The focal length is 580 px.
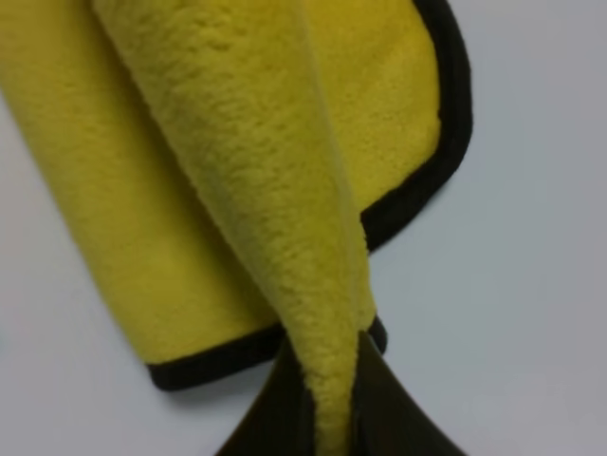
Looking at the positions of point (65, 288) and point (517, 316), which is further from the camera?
point (517, 316)

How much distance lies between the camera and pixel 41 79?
0.504ft

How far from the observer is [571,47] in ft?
0.689

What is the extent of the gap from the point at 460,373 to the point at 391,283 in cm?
4.3

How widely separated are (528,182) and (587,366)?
0.075m

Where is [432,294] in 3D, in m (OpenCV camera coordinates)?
(0.044, 0.023, 0.202)

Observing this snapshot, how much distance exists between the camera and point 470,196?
20.3 cm

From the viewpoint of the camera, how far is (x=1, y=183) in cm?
16.5

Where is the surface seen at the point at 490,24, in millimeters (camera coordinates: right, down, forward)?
(64, -71, 202)

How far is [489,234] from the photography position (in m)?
0.207

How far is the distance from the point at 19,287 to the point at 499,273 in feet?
0.517

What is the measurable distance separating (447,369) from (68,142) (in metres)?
0.144

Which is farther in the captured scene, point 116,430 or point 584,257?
point 584,257

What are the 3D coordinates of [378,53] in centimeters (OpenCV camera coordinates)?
(2.2, -5.3, 17.7)

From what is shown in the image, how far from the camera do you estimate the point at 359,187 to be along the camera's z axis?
0.176 meters

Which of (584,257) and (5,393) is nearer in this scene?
(5,393)

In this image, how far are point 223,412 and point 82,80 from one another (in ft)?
0.355

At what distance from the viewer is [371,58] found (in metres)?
0.176

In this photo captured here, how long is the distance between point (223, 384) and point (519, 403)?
0.362ft

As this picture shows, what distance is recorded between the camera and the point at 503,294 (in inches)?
8.26

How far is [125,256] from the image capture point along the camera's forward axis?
0.159 m
